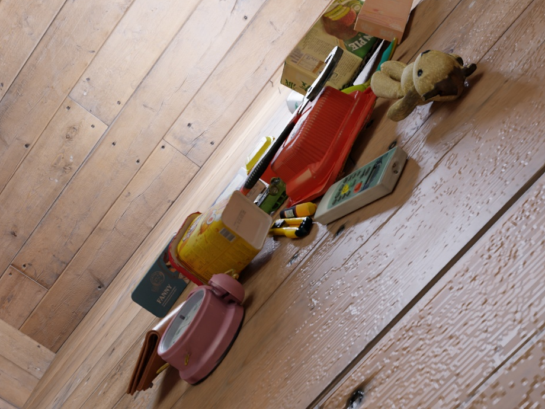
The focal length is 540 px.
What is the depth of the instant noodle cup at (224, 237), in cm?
79.8
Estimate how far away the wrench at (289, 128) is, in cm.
77.9
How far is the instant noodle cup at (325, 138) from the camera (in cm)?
78.3
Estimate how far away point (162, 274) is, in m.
1.123
